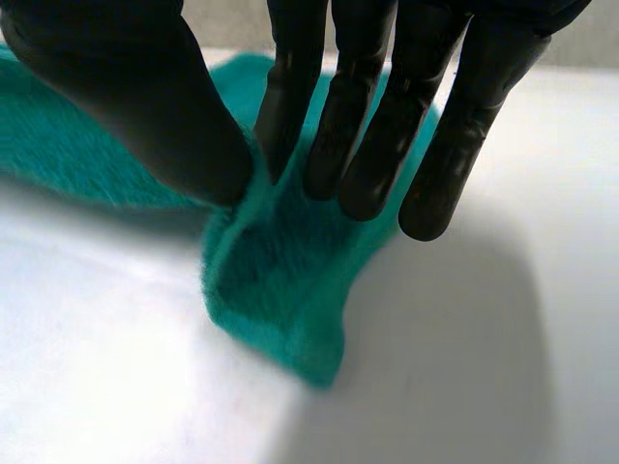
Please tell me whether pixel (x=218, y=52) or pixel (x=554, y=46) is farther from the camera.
Pixel (x=218, y=52).
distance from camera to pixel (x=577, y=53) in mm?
489 mm.
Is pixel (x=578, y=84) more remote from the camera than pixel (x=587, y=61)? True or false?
False.
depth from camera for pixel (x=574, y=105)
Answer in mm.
338 mm.
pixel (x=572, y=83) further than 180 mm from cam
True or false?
True.
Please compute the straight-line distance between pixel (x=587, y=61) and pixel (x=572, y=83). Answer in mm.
115 mm.
